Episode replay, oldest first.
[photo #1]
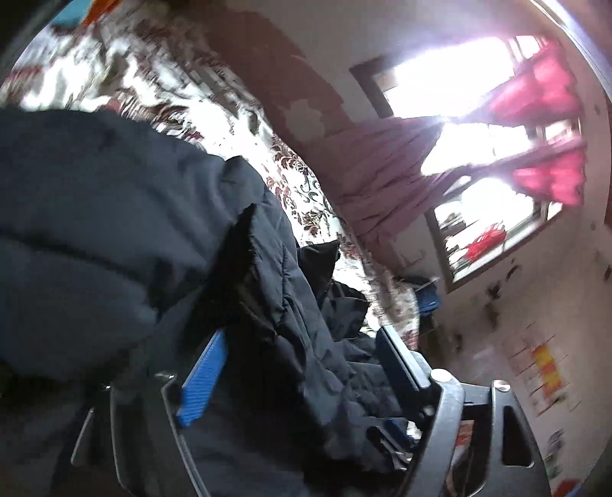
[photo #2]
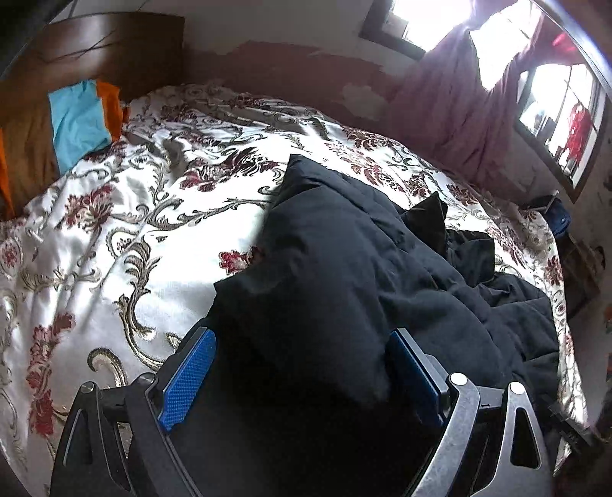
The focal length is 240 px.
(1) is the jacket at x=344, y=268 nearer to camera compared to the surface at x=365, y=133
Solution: yes
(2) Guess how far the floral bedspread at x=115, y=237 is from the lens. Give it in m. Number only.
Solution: 0.247
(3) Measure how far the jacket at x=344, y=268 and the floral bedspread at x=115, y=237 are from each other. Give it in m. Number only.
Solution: 0.307
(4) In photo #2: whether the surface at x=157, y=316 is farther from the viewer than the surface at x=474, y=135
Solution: no
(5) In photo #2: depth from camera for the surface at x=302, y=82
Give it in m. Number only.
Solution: 0.808
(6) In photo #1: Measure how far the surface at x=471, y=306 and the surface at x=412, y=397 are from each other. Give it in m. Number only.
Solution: 2.352
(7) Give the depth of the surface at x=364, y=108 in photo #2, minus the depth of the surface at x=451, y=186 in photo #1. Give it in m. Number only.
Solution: -0.254
